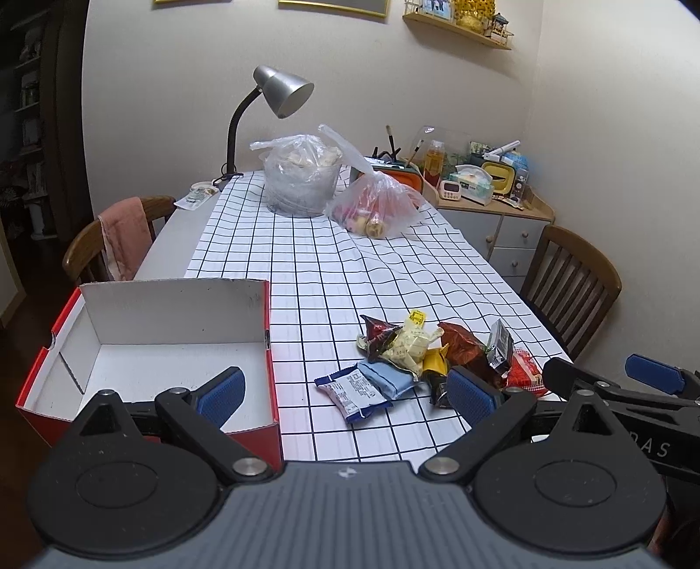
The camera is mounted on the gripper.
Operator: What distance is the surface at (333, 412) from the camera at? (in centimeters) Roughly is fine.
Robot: I'd say 38 cm.
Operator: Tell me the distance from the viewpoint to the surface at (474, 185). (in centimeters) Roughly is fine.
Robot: It's 105 cm away.
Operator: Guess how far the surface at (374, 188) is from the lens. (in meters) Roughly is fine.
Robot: Looks like 0.74 m.
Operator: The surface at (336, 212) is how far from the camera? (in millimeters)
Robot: That's 802 mm.
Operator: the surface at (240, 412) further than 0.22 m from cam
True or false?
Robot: true
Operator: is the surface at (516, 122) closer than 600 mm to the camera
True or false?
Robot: false
